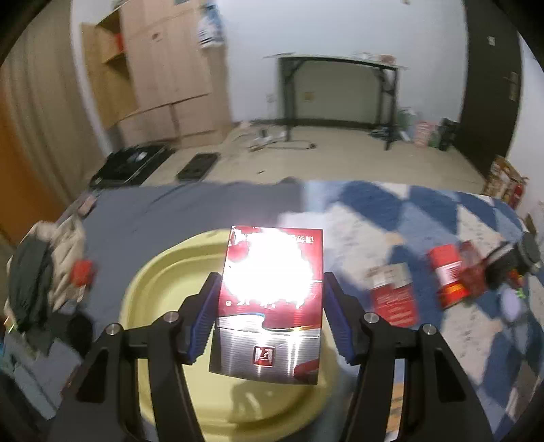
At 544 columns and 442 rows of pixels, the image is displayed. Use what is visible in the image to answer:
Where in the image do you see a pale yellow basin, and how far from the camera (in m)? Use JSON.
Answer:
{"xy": [160, 299], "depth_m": 0.260}

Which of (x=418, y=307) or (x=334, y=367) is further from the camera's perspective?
(x=418, y=307)

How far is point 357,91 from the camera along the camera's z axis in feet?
4.963

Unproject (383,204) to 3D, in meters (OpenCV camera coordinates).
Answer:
(0.202, -0.037, 0.334)

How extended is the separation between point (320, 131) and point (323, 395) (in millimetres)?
1919

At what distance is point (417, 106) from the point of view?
56.01 inches

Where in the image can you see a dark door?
(490, 78)

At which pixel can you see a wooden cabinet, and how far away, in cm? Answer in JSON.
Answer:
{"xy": [160, 68], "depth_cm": 113.8}

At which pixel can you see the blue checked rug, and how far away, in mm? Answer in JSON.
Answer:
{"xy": [391, 211], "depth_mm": 322}

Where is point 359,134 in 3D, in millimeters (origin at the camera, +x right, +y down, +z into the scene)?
(824, -837, 1677)

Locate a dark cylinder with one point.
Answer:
(520, 258)

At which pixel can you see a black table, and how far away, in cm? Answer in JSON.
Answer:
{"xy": [340, 92], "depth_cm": 155.3}

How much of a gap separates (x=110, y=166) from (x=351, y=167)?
1947 millimetres

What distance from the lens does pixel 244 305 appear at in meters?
0.099

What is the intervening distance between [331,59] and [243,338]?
1.614m

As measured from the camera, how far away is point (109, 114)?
130.6cm

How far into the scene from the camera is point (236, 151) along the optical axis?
5.101 feet

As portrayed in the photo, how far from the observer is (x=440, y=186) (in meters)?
1.126

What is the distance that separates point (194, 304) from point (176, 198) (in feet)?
1.209

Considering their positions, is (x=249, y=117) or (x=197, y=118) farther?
(x=249, y=117)

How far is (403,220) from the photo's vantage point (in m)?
0.307

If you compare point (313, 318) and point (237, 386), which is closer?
point (313, 318)

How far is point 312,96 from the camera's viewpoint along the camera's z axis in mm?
1629
